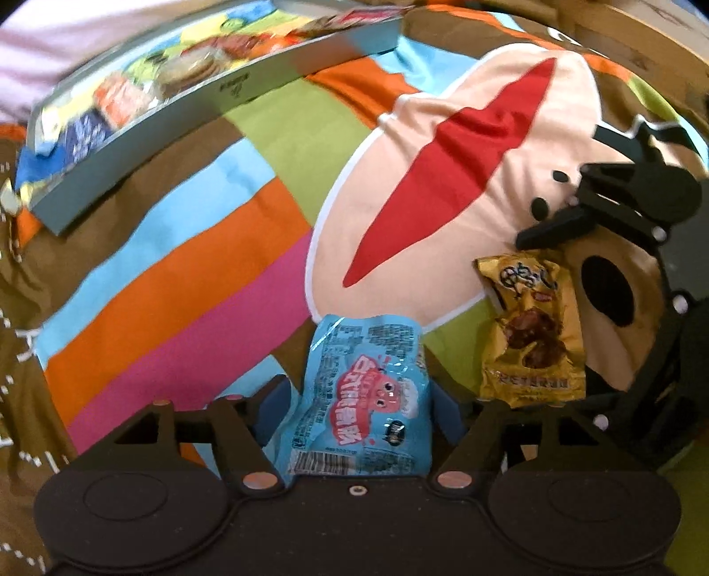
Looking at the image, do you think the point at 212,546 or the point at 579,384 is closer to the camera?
the point at 212,546

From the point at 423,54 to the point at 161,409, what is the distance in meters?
0.35

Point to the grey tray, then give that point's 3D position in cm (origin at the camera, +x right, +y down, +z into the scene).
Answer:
[248, 84], at (-8.0, -16.2, 19.3)

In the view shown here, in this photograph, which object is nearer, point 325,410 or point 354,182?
point 325,410

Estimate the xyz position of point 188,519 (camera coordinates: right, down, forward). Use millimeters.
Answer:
(-30, 37, 43)

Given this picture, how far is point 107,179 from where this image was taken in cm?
16.6

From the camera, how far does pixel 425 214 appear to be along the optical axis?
0.20 metres

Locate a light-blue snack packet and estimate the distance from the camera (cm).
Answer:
[367, 398], 13.5 cm

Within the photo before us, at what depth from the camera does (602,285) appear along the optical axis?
0.16 metres

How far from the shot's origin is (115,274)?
0.16 meters

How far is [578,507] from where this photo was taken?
0.04 metres

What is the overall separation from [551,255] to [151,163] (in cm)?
27.2

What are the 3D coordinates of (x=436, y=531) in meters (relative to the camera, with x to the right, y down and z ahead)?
(0.013, 0.038, 0.046)

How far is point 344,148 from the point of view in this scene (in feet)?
0.67

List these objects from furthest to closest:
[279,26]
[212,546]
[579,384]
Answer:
[279,26], [579,384], [212,546]

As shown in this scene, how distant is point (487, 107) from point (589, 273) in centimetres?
15.8

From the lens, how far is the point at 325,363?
15.2 cm

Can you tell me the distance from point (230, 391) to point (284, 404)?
3.9cm

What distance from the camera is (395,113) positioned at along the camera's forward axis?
0.22 m
